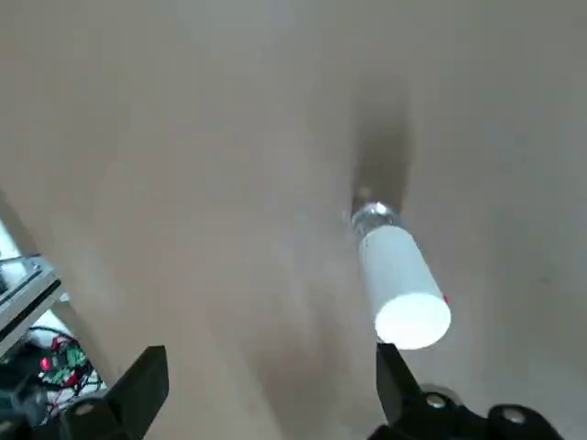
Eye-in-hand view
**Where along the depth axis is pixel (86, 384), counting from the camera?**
57.1 cm

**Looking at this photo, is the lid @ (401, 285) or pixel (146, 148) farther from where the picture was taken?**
Pixel (146, 148)

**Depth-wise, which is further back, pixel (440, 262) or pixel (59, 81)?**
Pixel (440, 262)

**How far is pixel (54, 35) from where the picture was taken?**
34.8 cm

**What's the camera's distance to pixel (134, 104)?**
37.6 cm

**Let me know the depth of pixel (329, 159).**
40.0 cm

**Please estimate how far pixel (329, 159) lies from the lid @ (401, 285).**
18.0 cm

